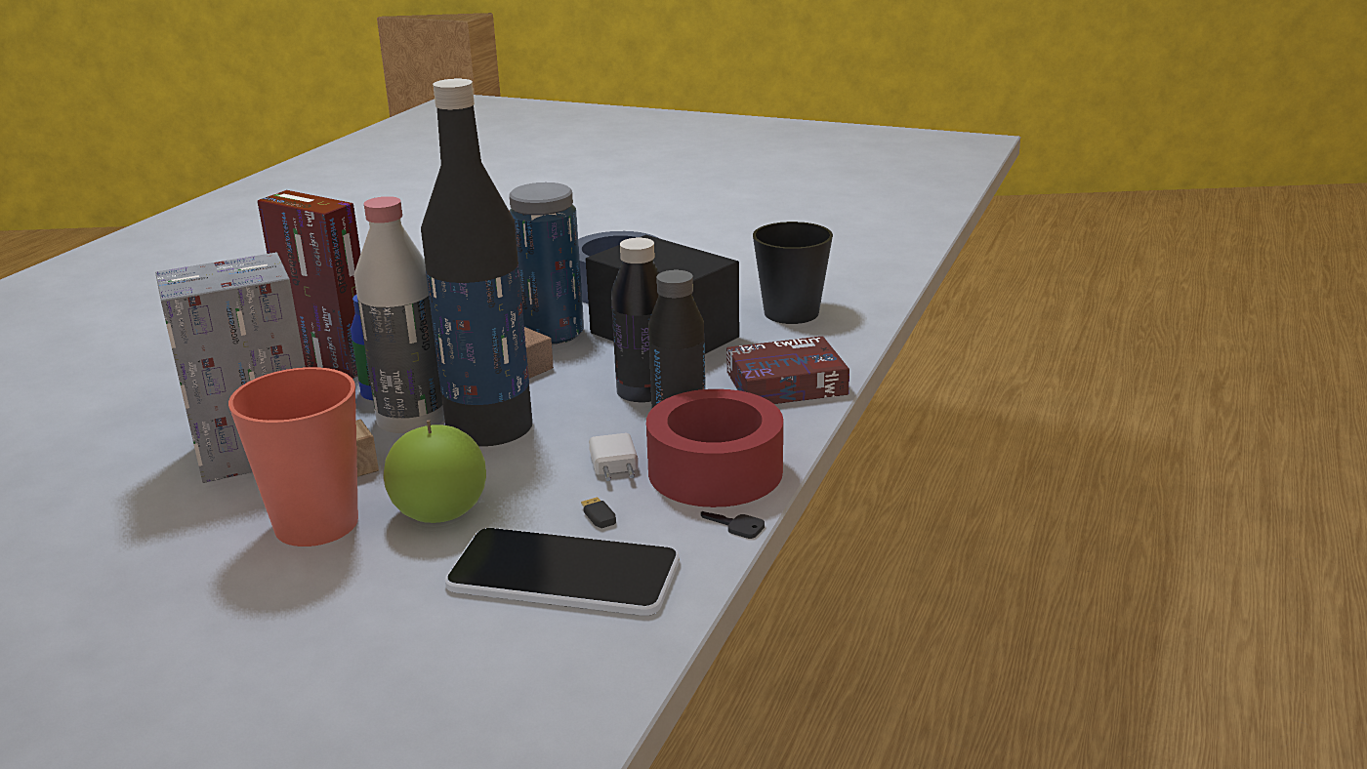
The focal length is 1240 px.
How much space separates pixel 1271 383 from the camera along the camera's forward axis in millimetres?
2692

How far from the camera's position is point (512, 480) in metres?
1.006

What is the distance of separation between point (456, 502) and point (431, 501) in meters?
0.019

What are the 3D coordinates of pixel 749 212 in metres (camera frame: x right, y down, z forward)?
(0.085, -0.223, 1.601)

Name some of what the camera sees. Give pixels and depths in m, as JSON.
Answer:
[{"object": "key", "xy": [738, 524], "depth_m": 0.931}, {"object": "cup", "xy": [302, 451], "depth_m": 0.881}]

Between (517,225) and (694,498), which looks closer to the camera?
(694,498)

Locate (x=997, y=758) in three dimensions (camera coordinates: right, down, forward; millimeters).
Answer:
(430, 513, 1697)

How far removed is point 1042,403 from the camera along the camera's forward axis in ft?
8.639

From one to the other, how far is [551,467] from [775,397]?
0.219 m

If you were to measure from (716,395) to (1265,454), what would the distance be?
1784 millimetres

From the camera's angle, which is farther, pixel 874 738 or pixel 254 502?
pixel 874 738

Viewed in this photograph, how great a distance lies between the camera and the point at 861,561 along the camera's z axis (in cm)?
212.6

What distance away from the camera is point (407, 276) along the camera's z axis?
1026 millimetres

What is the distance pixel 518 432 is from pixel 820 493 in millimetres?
1334

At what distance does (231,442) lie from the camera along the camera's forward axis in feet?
3.314

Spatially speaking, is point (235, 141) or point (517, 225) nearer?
point (517, 225)

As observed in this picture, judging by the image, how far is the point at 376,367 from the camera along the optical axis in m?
1.061

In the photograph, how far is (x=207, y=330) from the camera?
96.6 cm
